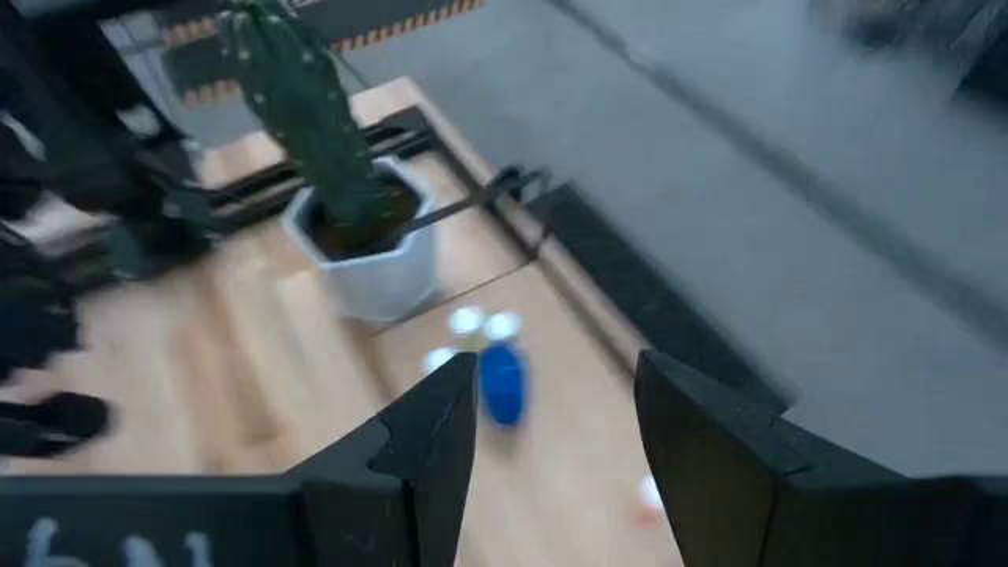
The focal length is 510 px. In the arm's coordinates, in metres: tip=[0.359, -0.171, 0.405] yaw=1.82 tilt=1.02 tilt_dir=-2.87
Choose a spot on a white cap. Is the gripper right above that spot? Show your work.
White cap: at (501, 328)
Going straight down, the gripper lands: below the picture
Gap right in the picture ≈ -0.030 m
Gap up in the picture ≈ 0.199 m
Picture right, in the arm's axes = (cos(yaw), sin(yaw)) = (cos(1.82), sin(1.82)) = (-0.247, 0.969)
Picture up, in the arm's axes = (-sin(yaw), cos(yaw)) = (-0.969, -0.247)
Move = gap right × picture right + gap up × picture up = -0.030 × (-0.247, 0.969) + 0.199 × (-0.969, -0.247) = (-0.185, -0.078) m
Target = tip + move = (0.359, -0.171) + (-0.185, -0.078) = (0.174, -0.249) m
Length of the move = √((-0.185)² + (-0.078)²) = 0.201 m
Lined up (within 0.02 m)? 0.201 ≥ 0.02, so no
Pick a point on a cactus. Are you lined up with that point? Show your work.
Cactus: at (274, 52)
Going straight down, the gripper lands: below the picture
Gap right in the picture ≈ -0.163 m
Gap up in the picture ≈ 0.262 m
Picture right, in the arm's axes = (cos(yaw), sin(yaw)) = (cos(1.82), sin(1.82)) = (-0.247, 0.969)
Picture up, in the arm's axes = (-sin(yaw), cos(yaw)) = (-0.969, -0.247)
Move = gap right × picture right + gap up × picture up = -0.163 × (-0.247, 0.969) + 0.262 × (-0.969, -0.247) = (-0.214, -0.223) m
Target = tip + move = (0.359, -0.171) + (-0.214, -0.223) = (0.145, -0.394) m
Length of the move = √((-0.214)² + (-0.223)²) = 0.309 m
Lined up (within 0.02 m)? 0.309 ≥ 0.02, so no
